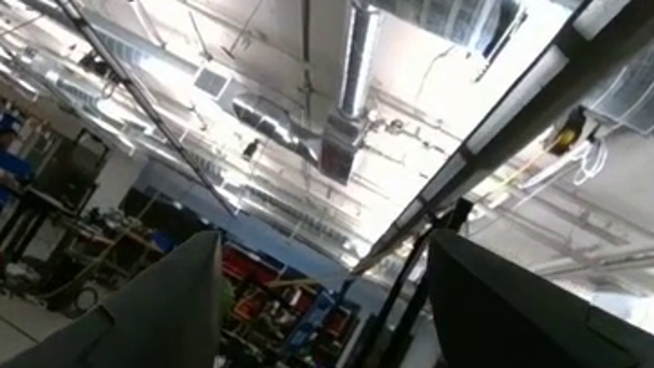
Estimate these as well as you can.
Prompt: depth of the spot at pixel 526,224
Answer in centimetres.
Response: 495.2 centimetres from the camera.

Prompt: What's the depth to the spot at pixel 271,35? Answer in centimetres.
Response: Looks like 427.9 centimetres.

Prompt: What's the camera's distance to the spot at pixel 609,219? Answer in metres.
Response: The spot at pixel 609,219 sits about 4.455 metres away.

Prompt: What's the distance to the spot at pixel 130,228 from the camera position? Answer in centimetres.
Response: 547.6 centimetres.

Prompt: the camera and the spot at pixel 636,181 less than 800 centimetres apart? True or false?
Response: True.

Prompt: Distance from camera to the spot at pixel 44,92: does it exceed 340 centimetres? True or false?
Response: True.

